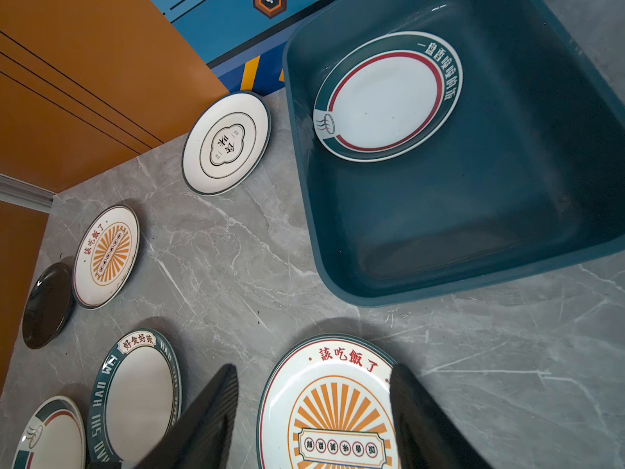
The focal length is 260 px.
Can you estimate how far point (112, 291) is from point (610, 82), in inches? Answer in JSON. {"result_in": 27.8}
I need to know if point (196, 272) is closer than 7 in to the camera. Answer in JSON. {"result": false}
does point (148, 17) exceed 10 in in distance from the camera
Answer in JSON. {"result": true}
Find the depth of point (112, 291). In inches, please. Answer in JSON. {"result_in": 18.0}
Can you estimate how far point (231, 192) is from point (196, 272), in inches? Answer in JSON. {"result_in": 5.0}
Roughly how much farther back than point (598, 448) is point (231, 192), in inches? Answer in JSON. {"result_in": 8.7}
